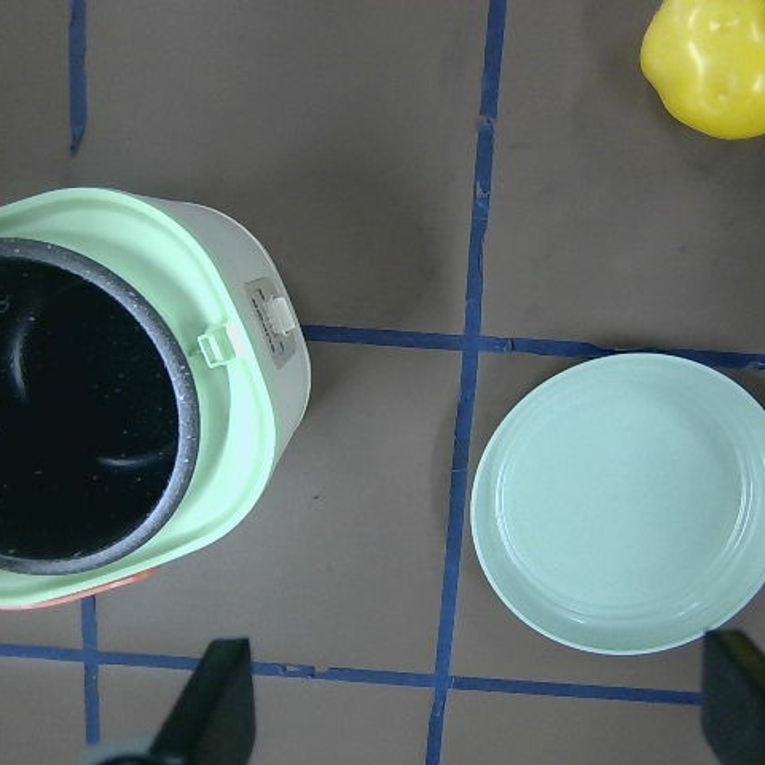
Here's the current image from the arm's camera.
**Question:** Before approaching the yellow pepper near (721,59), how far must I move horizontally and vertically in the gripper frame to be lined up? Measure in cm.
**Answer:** 14.8 centimeters to the right / 20.7 centimeters up

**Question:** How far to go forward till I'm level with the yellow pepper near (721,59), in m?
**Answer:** 0.248 meters

